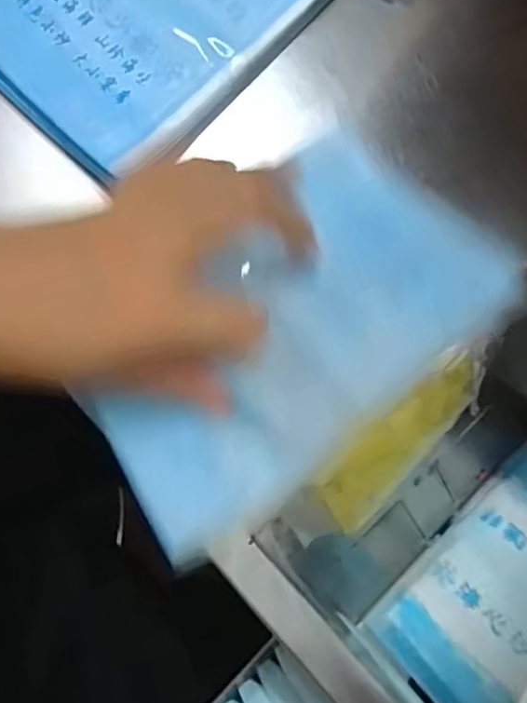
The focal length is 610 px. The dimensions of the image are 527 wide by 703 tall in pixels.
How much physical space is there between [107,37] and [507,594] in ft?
1.28

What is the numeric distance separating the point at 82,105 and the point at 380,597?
0.36m

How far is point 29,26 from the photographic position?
0.26 m

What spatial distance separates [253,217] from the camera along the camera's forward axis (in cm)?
22.3

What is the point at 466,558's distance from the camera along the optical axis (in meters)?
0.44

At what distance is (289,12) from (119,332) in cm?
18.4

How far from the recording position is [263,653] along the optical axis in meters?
0.38

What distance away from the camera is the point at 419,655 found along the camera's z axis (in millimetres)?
425

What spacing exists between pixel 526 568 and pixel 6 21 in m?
0.43

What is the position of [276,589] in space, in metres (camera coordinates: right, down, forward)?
(0.001, 0.096, 0.287)

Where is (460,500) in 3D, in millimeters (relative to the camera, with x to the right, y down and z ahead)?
(122, 89, 453)

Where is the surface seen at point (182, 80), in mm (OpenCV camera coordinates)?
(-39, -129, 269)

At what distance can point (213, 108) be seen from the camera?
27.8cm

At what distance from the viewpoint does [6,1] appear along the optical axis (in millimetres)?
258

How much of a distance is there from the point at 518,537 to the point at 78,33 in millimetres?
392

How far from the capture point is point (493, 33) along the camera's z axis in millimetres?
333

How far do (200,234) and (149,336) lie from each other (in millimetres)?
41

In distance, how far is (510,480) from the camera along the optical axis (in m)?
0.45
